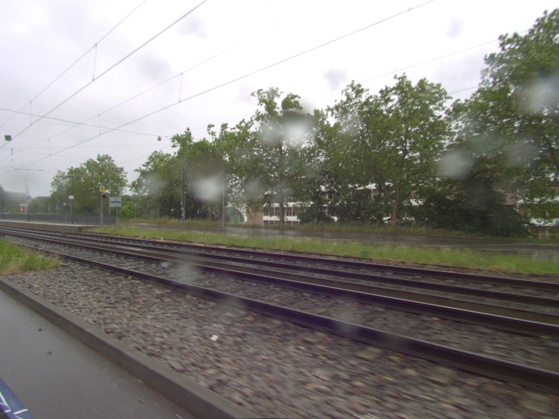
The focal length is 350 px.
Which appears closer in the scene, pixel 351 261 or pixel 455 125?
pixel 351 261

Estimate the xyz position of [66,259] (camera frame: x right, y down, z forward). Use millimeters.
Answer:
(-6303, 1448, 10120)

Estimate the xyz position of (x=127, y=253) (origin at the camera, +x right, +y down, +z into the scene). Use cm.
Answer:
(-487, 136, 1099)

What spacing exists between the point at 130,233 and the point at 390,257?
16.1 meters

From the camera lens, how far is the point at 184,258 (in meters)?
9.79

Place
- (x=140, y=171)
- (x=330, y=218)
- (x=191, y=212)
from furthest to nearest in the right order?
(x=191, y=212), (x=140, y=171), (x=330, y=218)

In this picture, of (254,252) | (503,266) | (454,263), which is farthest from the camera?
(254,252)

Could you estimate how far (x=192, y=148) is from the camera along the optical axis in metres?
39.3

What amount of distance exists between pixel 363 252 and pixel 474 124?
19.0m

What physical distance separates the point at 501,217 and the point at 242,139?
22178 mm

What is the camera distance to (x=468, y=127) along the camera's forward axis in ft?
78.8

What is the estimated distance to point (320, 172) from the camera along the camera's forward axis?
3676 centimetres

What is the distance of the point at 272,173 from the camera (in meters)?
35.3

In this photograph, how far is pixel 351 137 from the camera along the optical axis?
82.3ft

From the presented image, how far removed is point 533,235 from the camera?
23.4 m

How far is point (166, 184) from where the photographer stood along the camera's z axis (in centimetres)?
5150

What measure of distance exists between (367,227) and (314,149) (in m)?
8.18

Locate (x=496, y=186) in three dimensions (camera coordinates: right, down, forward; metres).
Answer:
(14.42, -1.46, 23.70)

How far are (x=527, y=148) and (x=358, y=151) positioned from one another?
9618 millimetres

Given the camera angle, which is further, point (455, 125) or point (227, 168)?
point (227, 168)

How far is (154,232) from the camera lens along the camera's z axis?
19160mm

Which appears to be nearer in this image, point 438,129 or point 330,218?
point 438,129

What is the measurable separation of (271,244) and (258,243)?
65 centimetres
